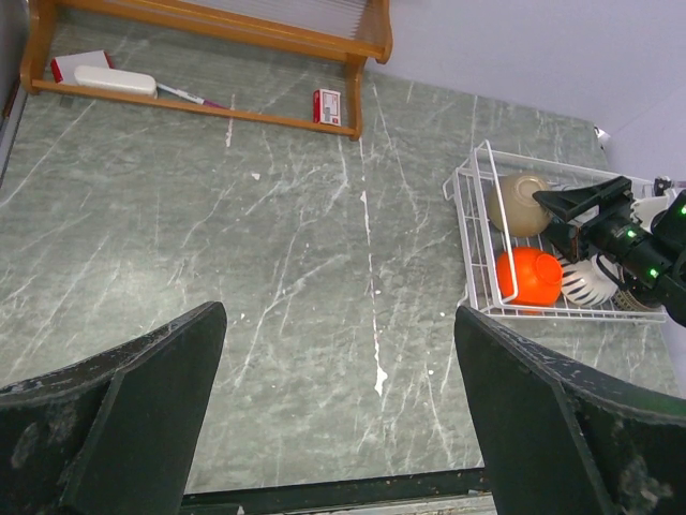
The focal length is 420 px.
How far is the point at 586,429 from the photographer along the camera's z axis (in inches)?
2.61

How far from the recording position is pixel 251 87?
0.710 meters

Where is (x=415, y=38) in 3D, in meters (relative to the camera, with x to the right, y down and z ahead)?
(0.132, -0.399, 0.750)

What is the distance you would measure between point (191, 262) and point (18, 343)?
213 mm

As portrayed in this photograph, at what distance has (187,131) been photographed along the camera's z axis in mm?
644

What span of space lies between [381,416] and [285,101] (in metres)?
0.532

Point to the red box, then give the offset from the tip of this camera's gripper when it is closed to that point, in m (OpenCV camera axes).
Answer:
[328,106], offset (-0.024, -0.281, 0.567)

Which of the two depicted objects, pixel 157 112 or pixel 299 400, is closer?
pixel 299 400

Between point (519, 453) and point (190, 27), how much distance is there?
79.8 cm

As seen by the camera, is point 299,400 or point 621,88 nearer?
point 299,400

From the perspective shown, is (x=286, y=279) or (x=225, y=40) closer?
(x=286, y=279)

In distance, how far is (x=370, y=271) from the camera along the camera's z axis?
0.654m

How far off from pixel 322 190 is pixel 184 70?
11.77 inches

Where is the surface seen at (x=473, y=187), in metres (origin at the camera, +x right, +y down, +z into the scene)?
(0.247, -0.137, 0.787)

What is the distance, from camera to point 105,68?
61.1 centimetres

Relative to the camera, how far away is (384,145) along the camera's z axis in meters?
0.756

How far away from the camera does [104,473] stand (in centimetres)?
7.8

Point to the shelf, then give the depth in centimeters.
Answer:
(268, 118), 68.7 centimeters

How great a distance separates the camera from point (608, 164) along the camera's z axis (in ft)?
3.100
